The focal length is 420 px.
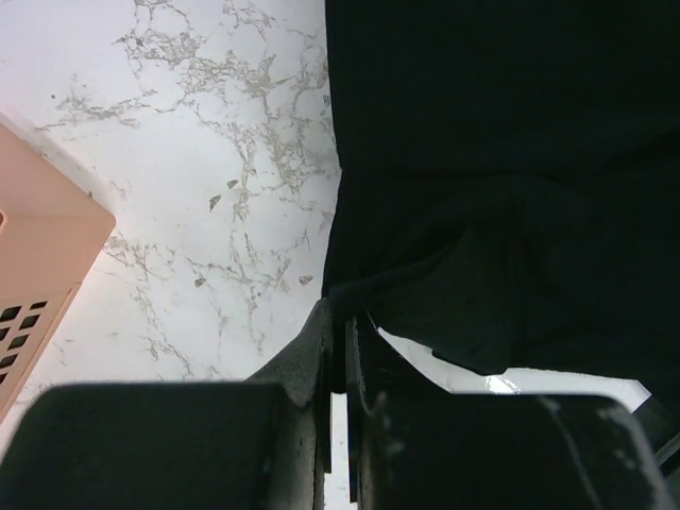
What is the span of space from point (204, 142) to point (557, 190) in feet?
0.812

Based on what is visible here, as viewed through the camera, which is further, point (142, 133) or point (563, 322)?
point (142, 133)

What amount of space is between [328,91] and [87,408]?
0.939ft

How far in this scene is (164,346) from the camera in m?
0.331

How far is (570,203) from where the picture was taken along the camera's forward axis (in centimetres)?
25.5

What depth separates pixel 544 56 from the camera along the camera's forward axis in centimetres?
25.4

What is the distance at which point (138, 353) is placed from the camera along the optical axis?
0.337 m

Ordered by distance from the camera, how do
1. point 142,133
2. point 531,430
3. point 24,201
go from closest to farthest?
1. point 531,430
2. point 24,201
3. point 142,133

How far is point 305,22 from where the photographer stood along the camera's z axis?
0.290 meters

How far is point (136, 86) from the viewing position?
0.322 meters

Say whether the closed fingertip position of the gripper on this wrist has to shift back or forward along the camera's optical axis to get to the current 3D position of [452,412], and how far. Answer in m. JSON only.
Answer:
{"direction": "back", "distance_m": 0.117}

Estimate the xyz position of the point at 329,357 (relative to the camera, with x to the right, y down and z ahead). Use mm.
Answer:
(-4, 23, 96)

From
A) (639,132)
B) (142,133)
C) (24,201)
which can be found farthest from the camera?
(142,133)

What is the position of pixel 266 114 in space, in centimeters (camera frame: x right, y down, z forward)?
(-5.8, -10.3, 30.1)

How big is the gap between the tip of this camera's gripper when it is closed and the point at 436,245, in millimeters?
127

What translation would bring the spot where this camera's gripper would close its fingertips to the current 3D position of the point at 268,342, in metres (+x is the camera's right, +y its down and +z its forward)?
(-0.056, 0.046, 0.162)

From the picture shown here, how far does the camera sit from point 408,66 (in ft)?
0.885

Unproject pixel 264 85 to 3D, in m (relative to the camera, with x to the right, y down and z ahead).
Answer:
(-0.059, -0.124, 0.299)

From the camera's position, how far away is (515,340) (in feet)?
0.857

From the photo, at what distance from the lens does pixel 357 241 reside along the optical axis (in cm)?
26.4

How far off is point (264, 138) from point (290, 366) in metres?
0.246

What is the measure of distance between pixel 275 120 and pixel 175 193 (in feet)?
0.318

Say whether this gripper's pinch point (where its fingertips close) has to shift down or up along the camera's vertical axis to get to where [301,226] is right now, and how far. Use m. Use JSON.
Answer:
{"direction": "up", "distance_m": 0.040}

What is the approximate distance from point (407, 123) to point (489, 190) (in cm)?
6.8

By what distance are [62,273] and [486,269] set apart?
1.020 ft

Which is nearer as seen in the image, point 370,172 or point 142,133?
point 370,172

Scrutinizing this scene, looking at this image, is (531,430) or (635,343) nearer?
(531,430)
